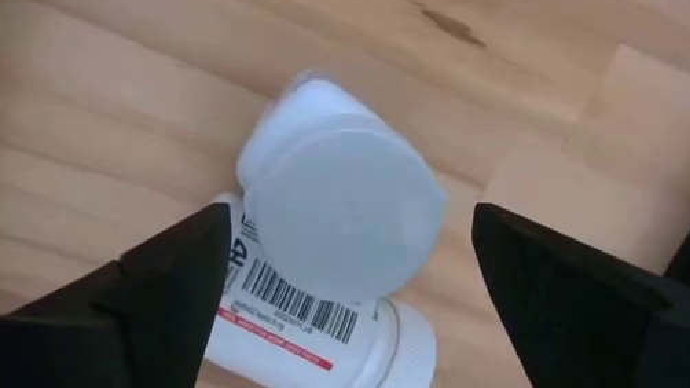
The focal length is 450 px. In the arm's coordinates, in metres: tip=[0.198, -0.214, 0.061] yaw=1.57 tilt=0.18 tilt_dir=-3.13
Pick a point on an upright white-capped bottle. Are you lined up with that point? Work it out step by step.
Upright white-capped bottle: pixel (340, 198)
Where the gripper would land: (358, 220)
Gap right in the image: about -0.005 m
Gap up in the image: about 0.009 m
Image right, in the arm's axes = (cos(yaw), sin(yaw)) = (cos(1.57), sin(1.57)) = (0.001, 1.000)
Image up, in the arm's axes = (-sin(yaw), cos(yaw)) = (-1.000, 0.001)
Move = gap right * image right + gap up * image up = -0.005 * (0.001, 1.000) + 0.009 * (-1.000, 0.001) = (-0.009, -0.005) m
Goal = tip + move = (0.198, -0.214) + (-0.009, -0.005) = (0.189, -0.219) m
Length of the move = sqrt((-0.009)^2 + (-0.005)^2) = 0.010 m
Lined up (within 0.02 m)? 0.010 < 0.02, so yes
